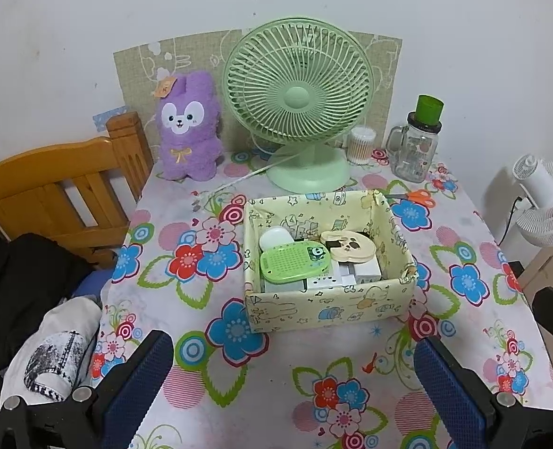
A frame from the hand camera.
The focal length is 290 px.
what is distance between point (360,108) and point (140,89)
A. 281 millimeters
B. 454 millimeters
B. 454 millimeters
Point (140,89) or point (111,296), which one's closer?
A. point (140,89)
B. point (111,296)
B. point (111,296)
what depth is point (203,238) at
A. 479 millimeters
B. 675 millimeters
A. 479 millimeters
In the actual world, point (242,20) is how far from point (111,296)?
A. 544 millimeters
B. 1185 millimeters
A. 544 millimeters
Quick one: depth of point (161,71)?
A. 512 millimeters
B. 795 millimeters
A. 512 millimeters
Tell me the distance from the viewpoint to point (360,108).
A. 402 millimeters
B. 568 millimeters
A. 402 millimeters
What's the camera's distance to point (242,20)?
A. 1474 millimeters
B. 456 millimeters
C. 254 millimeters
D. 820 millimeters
B. 456 millimeters
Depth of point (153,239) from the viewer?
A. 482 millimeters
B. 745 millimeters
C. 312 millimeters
A. 482 millimeters
